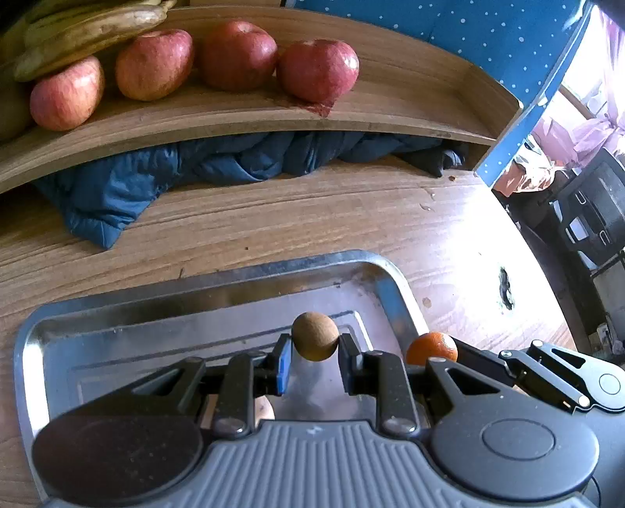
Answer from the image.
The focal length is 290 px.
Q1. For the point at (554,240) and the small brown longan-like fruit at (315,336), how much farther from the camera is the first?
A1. ~103.7 cm

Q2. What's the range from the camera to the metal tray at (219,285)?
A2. ~17.4 cm

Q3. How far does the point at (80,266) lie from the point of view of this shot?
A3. ~16.1 cm

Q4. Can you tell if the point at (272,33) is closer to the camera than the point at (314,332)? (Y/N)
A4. N

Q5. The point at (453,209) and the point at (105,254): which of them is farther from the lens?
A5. the point at (453,209)

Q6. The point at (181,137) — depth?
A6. ~17.4 cm

